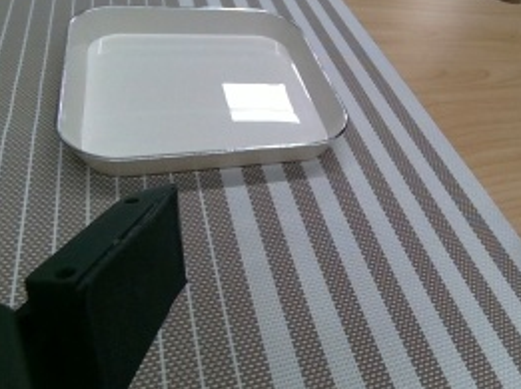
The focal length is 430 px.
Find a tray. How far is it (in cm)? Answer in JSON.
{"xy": [196, 90], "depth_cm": 27.2}
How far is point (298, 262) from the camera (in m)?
0.201
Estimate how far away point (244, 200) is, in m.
0.219
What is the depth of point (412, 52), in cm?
36.5
